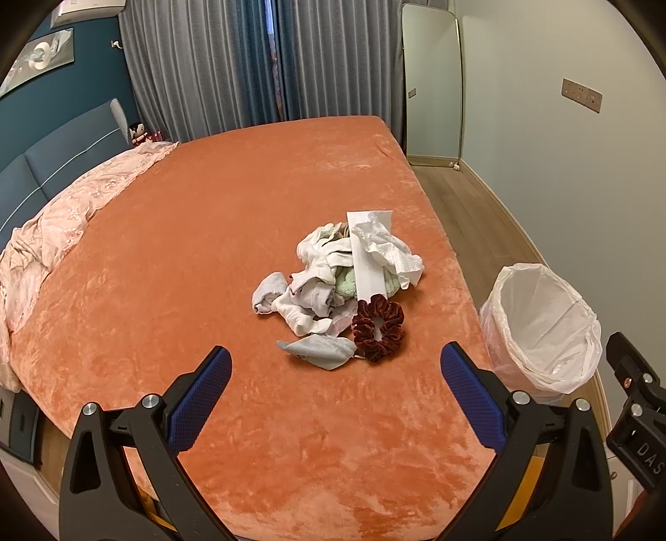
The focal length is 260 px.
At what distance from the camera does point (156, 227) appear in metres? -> 0.638
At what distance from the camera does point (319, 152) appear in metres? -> 0.885
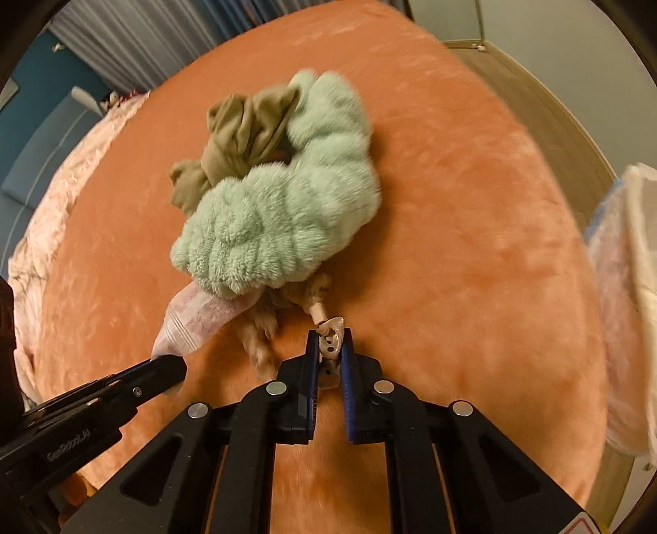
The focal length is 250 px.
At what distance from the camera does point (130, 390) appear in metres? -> 0.092
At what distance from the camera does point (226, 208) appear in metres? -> 0.113
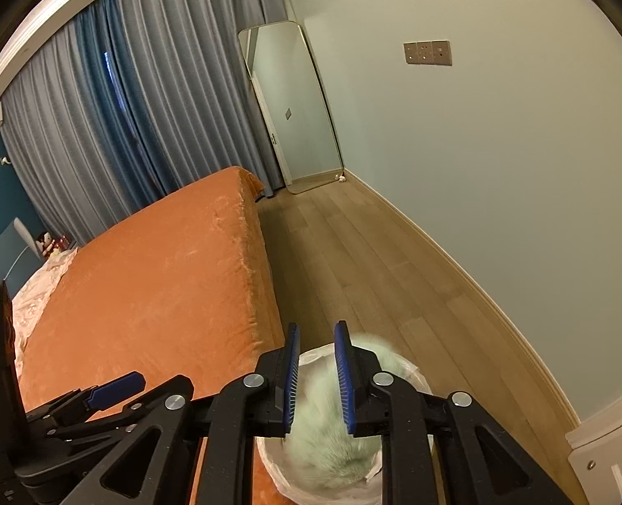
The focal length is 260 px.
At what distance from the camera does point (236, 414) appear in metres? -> 0.060
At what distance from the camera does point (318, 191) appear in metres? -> 1.946
